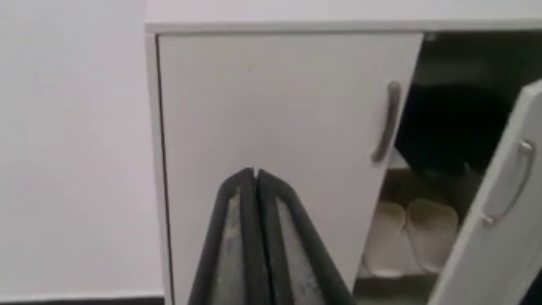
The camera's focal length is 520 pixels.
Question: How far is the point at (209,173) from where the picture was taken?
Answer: 0.510 meters

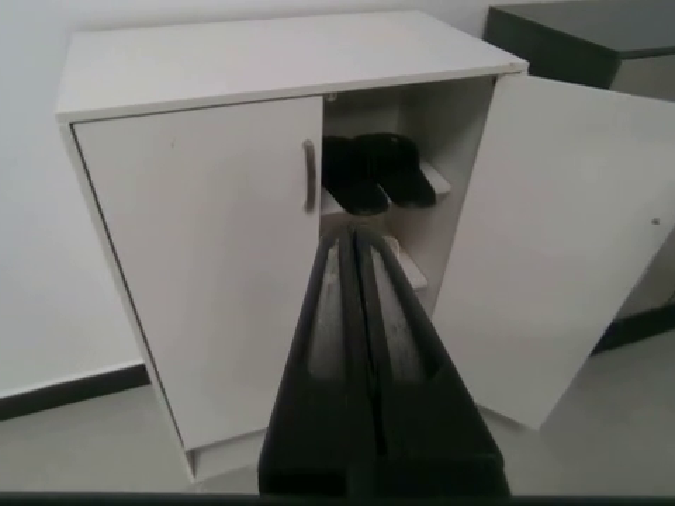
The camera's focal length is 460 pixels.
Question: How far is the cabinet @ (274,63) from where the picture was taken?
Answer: 0.476 meters

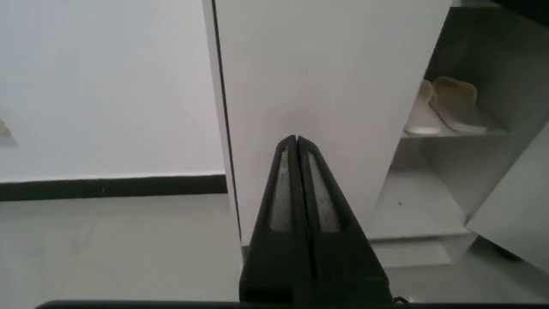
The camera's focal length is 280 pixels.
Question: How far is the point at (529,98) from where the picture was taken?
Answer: 0.421 meters

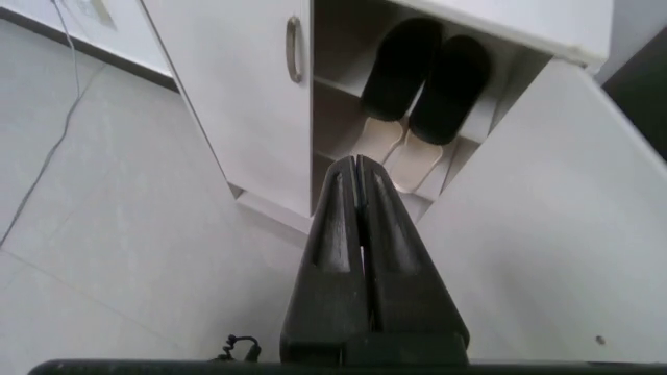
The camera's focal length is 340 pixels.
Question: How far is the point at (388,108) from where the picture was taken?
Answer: 0.527 meters

